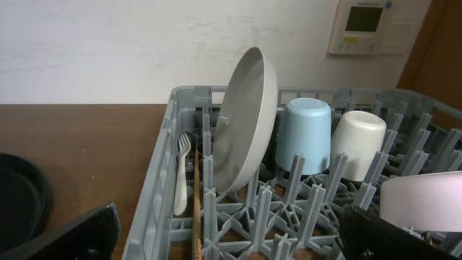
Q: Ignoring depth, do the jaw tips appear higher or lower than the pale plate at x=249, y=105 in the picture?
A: lower
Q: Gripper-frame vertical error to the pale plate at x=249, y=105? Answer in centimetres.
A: down by 3.0cm
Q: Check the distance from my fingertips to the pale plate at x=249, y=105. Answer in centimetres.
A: 23.0cm
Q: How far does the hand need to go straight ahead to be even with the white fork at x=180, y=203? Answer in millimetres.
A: 151mm
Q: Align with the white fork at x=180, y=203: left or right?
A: left
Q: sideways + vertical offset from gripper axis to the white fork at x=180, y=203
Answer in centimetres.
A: left by 6.0cm, down by 13.0cm
